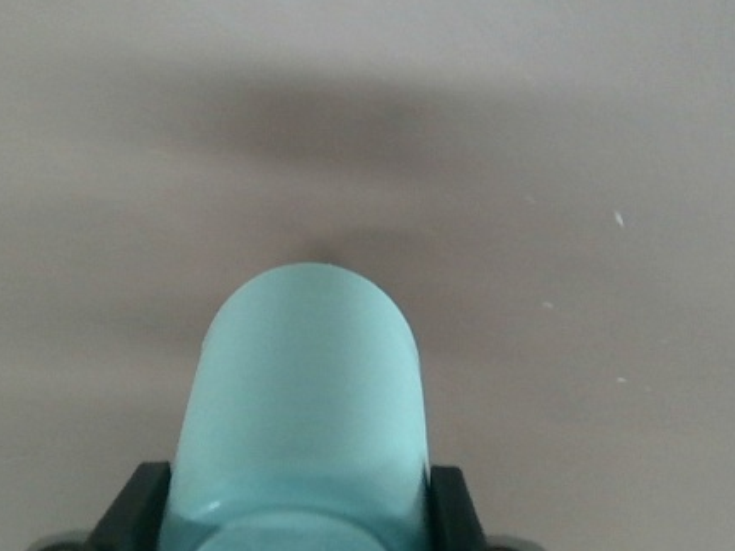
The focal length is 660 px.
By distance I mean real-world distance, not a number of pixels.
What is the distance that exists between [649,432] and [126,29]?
11.91 inches

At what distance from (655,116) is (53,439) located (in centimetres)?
31.7

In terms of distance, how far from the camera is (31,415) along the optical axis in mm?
318

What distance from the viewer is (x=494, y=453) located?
1.090 ft

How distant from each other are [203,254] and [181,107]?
2.53 inches

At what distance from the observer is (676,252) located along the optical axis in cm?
29.6

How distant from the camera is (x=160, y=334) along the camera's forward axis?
30.4 cm

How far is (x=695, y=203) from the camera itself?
28.8cm

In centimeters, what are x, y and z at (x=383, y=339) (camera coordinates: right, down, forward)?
(0.4, 1.7, 17.6)

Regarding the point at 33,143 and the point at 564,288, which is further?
the point at 564,288

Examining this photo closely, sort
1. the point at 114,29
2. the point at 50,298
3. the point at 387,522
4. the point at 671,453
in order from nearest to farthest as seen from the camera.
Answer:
the point at 387,522, the point at 114,29, the point at 50,298, the point at 671,453

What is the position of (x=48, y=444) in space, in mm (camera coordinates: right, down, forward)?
(-159, 84, 325)

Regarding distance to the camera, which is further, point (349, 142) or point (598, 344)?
point (598, 344)

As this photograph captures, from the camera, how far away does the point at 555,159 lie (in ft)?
0.92

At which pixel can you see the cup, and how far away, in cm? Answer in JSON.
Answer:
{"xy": [301, 424], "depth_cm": 13.6}

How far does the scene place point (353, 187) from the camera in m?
0.28

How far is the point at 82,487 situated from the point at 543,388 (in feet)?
0.78

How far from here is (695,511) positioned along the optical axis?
348 mm
